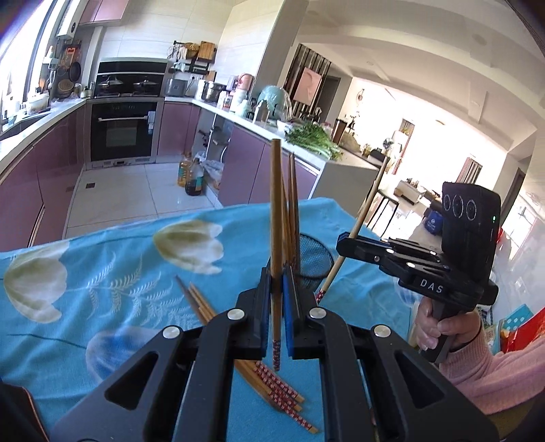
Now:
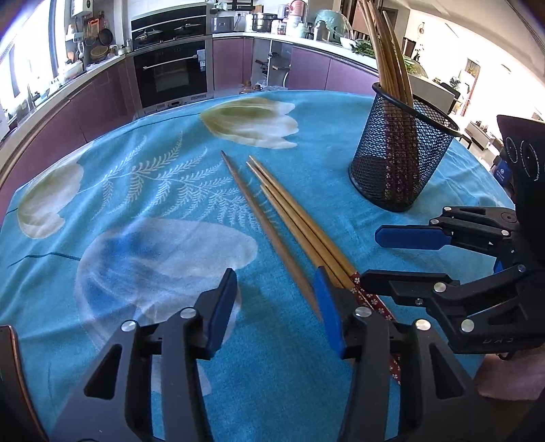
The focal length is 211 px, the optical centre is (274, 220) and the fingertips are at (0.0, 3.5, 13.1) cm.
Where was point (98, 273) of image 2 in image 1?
[104, 359]
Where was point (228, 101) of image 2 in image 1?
[173, 223]
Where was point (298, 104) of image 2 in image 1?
[227, 225]
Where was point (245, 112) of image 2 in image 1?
[185, 236]
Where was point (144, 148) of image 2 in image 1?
[115, 265]
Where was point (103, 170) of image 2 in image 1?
[84, 275]
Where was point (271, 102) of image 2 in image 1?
[206, 223]
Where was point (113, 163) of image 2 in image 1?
[92, 271]
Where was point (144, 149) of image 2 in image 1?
[116, 266]
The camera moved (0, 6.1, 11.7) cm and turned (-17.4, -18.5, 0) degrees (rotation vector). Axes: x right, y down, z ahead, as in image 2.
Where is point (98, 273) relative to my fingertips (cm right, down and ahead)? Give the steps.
Same point in image 1: (104, 359)
Lens distortion: too large to triangulate
Depth ~ 11.3 cm
Right of the camera ~ -13.3 cm
Down from the camera ~ 4.0 cm
Offset = (right, down, depth) - fingertips = (-13.3, 4.0, 11.3) - (0.0, 3.5, 13.1) = (-13.3, 0.5, -1.8) cm
Would the fingertips close on that exact spot? no
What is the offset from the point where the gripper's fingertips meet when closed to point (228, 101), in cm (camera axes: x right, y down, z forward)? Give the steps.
Same point in image 1: (173, 223)
Lens distortion: too large to triangulate
Depth ~ 25.5 cm
Right of the camera ~ -6.5 cm
Down from the camera ~ -16.7 cm
Offset = (right, down, depth) - fingertips = (-6.5, -16.7, 25.5) - (0.0, 3.5, 13.1) = (-6.5, -20.2, 12.4) cm
Would the fingertips close on that exact spot? no
